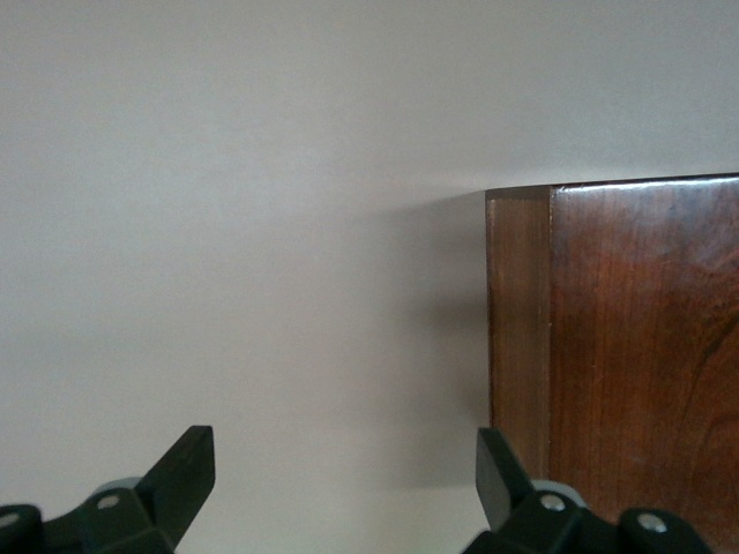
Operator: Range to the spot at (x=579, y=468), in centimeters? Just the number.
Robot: 39.2
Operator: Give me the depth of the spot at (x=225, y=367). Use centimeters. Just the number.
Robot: 60.2
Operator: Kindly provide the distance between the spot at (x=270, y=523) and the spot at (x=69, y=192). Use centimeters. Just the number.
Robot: 52.7
